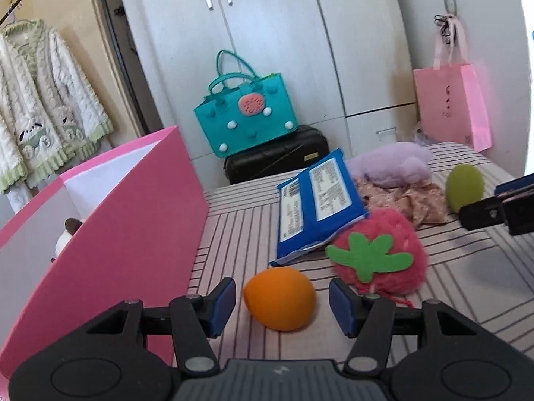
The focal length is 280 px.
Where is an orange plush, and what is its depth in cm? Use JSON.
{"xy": [278, 295], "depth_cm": 15.9}
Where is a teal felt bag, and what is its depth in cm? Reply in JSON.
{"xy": [237, 119], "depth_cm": 83.6}
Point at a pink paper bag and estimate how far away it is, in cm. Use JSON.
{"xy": [452, 109], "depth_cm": 69.0}
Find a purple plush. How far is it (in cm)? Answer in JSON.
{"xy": [399, 164], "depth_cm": 22.2}
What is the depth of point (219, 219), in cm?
31.1
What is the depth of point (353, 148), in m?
1.130
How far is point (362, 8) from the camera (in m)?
0.814
